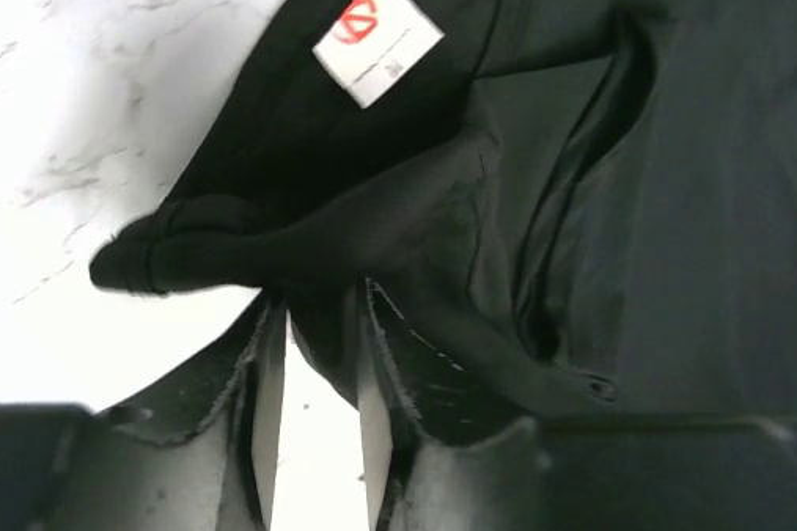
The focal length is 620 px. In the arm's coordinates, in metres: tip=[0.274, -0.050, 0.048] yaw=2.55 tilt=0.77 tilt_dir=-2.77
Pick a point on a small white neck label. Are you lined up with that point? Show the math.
Small white neck label: at (381, 36)
Where the gripper would land if lowered vertically: (305, 291)
Error right in the picture ≈ 0.037 m
Error up in the picture ≈ 0.062 m
Picture right, in the arm's axes = (cos(yaw), sin(yaw)) = (cos(2.55), sin(2.55)) = (-0.830, 0.558)
Picture up, in the arm's axes = (-sin(yaw), cos(yaw)) = (-0.558, -0.830)
Move = error right * picture right + error up * picture up = 0.037 * (-0.830, 0.558) + 0.062 * (-0.558, -0.830) = (-0.065, -0.031) m
Target = tip + move = (0.274, -0.050) + (-0.065, -0.031) = (0.209, -0.081) m
Distance to move = sqrt((-0.065)^2 + (-0.031)^2) = 0.072 m
Lined up (within 0.02 m)? 0.072 >= 0.02, so no
